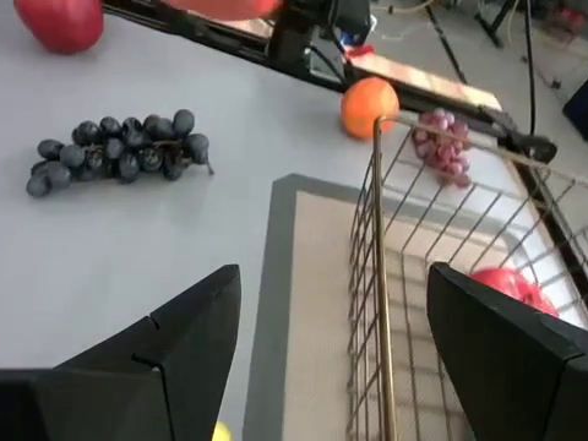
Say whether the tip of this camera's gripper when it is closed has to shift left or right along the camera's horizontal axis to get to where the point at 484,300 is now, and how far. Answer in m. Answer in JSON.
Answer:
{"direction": "right", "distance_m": 0.025}

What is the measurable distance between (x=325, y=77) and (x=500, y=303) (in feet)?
1.683

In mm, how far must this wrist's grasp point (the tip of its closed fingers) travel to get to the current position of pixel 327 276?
237

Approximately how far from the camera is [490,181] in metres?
0.519

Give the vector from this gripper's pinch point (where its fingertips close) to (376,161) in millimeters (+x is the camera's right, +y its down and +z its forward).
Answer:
(40, -56, 149)

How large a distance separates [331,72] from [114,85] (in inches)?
11.00

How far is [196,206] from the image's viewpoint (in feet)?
1.162

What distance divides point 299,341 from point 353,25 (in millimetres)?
1884

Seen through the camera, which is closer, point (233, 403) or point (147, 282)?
point (233, 403)

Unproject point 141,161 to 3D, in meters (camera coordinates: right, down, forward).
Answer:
(-0.124, -0.049, 0.329)

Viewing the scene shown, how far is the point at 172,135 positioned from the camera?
337 millimetres

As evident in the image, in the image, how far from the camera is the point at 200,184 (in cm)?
37.2

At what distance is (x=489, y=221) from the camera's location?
0.463 m

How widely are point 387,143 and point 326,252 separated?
8.63 inches

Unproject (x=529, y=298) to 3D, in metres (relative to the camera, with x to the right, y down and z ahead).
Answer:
(0.175, 0.058, 0.289)

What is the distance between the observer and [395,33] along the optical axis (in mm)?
3219

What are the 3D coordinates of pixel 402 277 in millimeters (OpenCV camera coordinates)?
(101, 53, 367)

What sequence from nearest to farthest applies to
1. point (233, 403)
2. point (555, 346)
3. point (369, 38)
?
point (555, 346), point (233, 403), point (369, 38)

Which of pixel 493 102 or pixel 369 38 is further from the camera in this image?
pixel 369 38

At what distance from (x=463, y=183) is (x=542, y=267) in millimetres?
127

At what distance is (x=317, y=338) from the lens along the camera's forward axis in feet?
0.986

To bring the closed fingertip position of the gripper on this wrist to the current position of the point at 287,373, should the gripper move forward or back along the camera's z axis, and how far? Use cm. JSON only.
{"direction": "forward", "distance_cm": 16.9}

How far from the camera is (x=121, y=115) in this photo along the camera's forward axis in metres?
0.403

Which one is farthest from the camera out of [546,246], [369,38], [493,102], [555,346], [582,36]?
[582,36]

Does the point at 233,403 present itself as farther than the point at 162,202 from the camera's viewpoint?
No

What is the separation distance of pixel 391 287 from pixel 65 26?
409mm

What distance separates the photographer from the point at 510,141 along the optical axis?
23.09 inches
